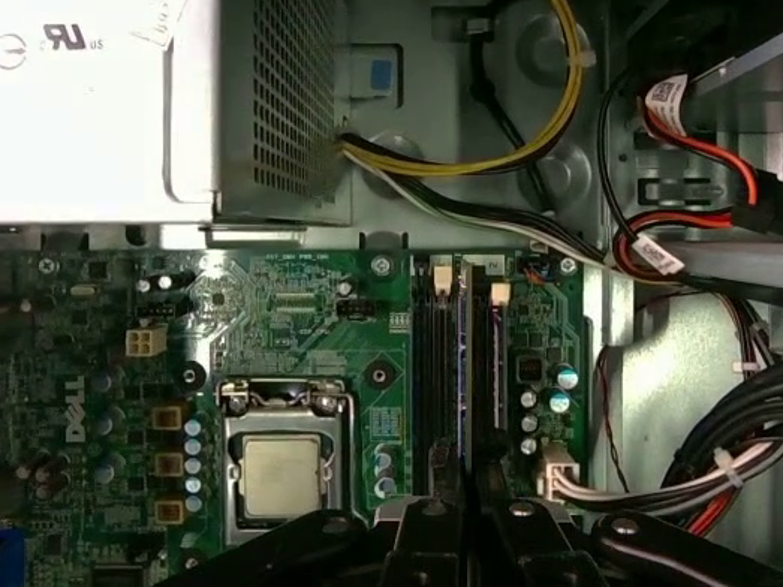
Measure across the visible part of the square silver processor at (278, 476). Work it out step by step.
Actual size ≈ 3.0 cm
Edges: (241, 476), (319, 476)
Apparent size = 319 - 241 = 78 px
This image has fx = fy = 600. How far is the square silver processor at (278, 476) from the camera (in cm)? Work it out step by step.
Depth = focal length * actual size / apparent size = 600 * 3.0 / 78 = 23.1 cm
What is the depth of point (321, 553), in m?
0.09
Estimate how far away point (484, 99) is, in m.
0.24
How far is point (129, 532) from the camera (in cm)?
23.3
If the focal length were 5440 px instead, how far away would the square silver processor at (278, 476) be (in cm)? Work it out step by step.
Depth = focal length * actual size / apparent size = 5440 * 3.0 / 78 = 209.2 cm
